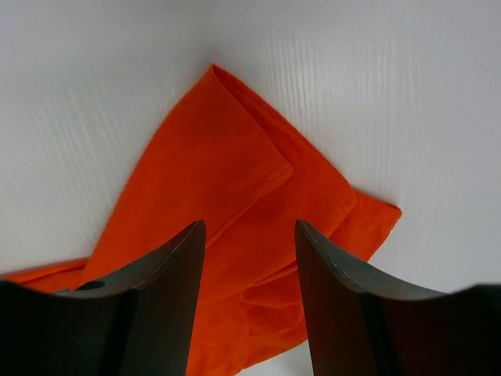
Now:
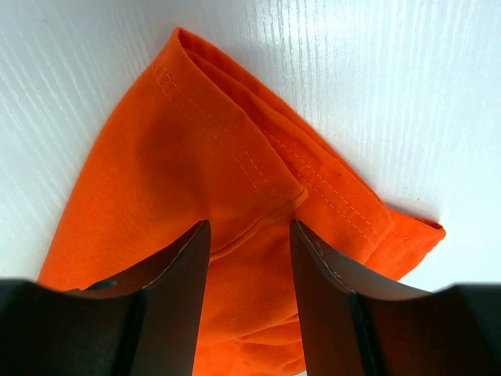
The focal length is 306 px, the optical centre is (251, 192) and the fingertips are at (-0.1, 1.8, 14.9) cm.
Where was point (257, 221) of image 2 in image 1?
[258, 191]
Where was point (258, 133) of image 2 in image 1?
[261, 131]
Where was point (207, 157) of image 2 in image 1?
[226, 148]
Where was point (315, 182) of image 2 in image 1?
[299, 165]
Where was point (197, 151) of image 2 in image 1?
[220, 144]
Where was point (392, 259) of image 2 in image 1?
[363, 234]
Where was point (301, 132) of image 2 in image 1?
[289, 130]
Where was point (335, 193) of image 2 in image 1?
[313, 173]
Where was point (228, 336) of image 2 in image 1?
[234, 290]
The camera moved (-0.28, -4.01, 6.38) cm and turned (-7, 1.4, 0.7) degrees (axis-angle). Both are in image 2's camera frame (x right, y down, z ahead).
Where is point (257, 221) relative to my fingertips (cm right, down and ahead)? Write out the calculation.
Same point in image 1: (258, 191)
Lens distortion: small
With the camera's turn undone = (258, 191) rotated by (7, -1.4, -0.7) degrees = (250, 153)
Parallax in y = 153 - 221 = -68 px
Pixels from centre = 153 - 192 = -39 px
Depth = (focal length · move down - pixels from centre · move ahead) / parallax = (306 · (-4.01) - (-39) · 6.38) / (-68) = (-1227.06 - (-248.82)) / (-68) = -978.24 / (-68) = 14.4 cm
Right of the camera = (x - centre x) · depth / focal length = (257 - 251) · 14.4 / 306 = 0.3 cm
Down from the camera = (y - centre y) · depth / focal length = (221 - 192) · 14.4 / 306 = 1.4 cm
Offset = (right, down, depth) - fingertips = (0.3, 1.4, 14.4) - (-0.1, 1.8, 14.9) = (0.4, -0.4, -0.5) cm
Is that point where the fingertips would close? yes
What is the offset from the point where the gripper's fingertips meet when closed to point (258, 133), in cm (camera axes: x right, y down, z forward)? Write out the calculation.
Same point in image 1: (261, 131)
Lens distortion: small
With the camera's turn undone = (261, 131) rotated by (7, -1.4, -0.7) degrees = (253, 91)
Parallax in y = 91 - 133 = -42 px
Pixels from centre = 91 - 192 = -101 px
Depth = (focal length · move down - pixels from centre · move ahead) / parallax = (306 · (-4.01) - (-101) · 6.38) / (-42) = (-1227.06 - (-644.38)) / (-42) = -582.68 / (-42) = 13.9 cm
Right of the camera = (x - centre x) · depth / focal length = (258 - 251) · 13.9 / 306 = 0.3 cm
Down from the camera = (y - centre y) · depth / focal length = (133 - 192) · 13.9 / 306 = -2.7 cm
Offset = (right, down, depth) - fingertips = (0.3, -2.7, 13.9) - (-0.1, 1.8, 14.9) = (0.4, -4.5, -1.0) cm
Is that point where the fingertips would close? no
